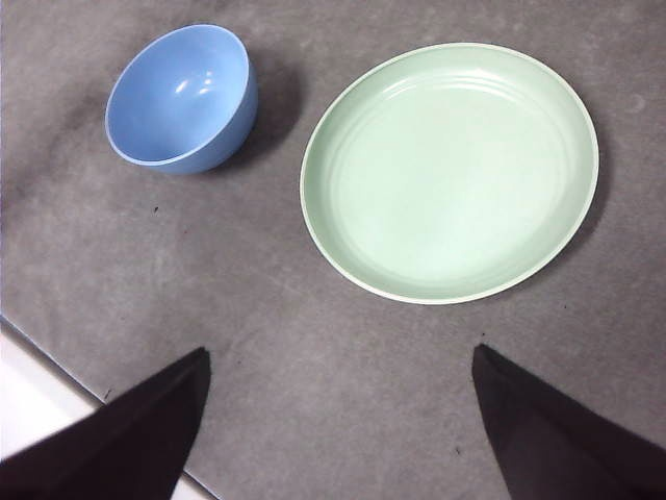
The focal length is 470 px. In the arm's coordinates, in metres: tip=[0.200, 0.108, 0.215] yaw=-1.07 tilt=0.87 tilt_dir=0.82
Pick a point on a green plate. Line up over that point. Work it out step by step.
Green plate: at (450, 171)
Where the gripper would land: (449, 424)
Error right in the picture ≈ 0.018 m
Error up in the picture ≈ 0.172 m
Picture right, in the arm's axes = (cos(yaw), sin(yaw)) = (cos(-1.07), sin(-1.07)) = (0.480, -0.877)
Picture up, in the arm's axes = (-sin(yaw), cos(yaw)) = (0.877, 0.480)
Move = error right × picture right + error up × picture up = 0.018 × (0.480, -0.877) + 0.172 × (0.877, 0.480) = (0.159, 0.067) m
New position = tip + move = (0.200, 0.108) + (0.159, 0.067) = (0.359, 0.175) m
Length of the move = √(0.159² + 0.067²) = 0.173 m
Lined up to begin with (within 0.02 m)? 0.173 ≥ 0.02, so no
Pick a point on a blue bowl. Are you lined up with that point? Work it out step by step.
Blue bowl: at (181, 108)
Where the gripper would land: (449, 424)
Error right in the picture ≈ -0.214 m
Error up in the picture ≈ 0.274 m
Picture right, in the arm's axes = (cos(yaw), sin(yaw)) = (cos(-1.07), sin(-1.07)) = (0.480, -0.877)
Picture up, in the arm's axes = (-sin(yaw), cos(yaw)) = (0.877, 0.480)
Move = error right × picture right + error up × picture up = -0.214 × (0.480, -0.877) + 0.274 × (0.877, 0.480) = (0.138, 0.319) m
New position = tip + move = (0.200, 0.108) + (0.138, 0.319) = (0.338, 0.427) m
Length of the move = √(0.138² + 0.319²) = 0.348 m
Lined up (within 0.02 m)? 0.348 ≥ 0.02, so no
